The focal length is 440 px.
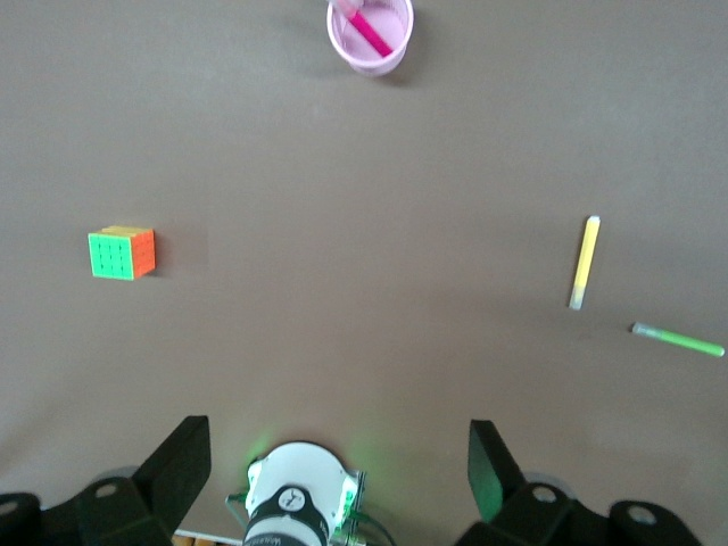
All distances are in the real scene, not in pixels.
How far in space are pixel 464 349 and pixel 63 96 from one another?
66.5 centimetres

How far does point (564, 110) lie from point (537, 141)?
0.048 metres

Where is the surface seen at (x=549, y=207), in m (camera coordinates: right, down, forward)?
(0.246, -0.095, 0.593)

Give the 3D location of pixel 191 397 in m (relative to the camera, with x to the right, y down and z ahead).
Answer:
(-0.290, 0.198, 0.724)

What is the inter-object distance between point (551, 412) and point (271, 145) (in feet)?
1.900

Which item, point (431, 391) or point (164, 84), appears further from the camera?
point (431, 391)

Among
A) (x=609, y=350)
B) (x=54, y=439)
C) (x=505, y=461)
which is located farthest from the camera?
(x=54, y=439)

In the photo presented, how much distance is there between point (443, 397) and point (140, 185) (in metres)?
0.549

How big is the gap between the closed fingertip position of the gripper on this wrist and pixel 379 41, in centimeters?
47.9

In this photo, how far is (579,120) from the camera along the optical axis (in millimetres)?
557

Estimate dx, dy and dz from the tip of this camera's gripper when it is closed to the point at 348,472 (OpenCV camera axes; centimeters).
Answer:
(-2.2, 27.0, 58.5)

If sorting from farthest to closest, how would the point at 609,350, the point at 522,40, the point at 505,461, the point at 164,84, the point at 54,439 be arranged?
the point at 54,439 → the point at 609,350 → the point at 164,84 → the point at 522,40 → the point at 505,461

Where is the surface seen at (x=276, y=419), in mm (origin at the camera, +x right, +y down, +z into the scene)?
(-149, 233, 727)

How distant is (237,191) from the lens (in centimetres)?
61.5

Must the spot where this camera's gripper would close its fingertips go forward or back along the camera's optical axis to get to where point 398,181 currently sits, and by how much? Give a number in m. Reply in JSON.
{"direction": "forward", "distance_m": 0.432}

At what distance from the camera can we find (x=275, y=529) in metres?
0.620

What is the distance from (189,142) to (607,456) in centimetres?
79.6

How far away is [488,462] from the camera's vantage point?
124 millimetres

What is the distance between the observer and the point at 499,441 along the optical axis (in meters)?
0.132

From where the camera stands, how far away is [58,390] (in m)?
0.738

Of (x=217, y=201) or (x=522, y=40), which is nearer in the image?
(x=522, y=40)

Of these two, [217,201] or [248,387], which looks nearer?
[217,201]

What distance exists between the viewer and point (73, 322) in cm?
69.7

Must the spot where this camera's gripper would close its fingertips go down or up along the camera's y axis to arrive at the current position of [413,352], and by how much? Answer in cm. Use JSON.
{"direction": "down", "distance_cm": 5.1}

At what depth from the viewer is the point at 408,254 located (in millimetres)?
626

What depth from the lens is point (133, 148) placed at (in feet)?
1.988

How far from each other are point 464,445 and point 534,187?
0.421 meters
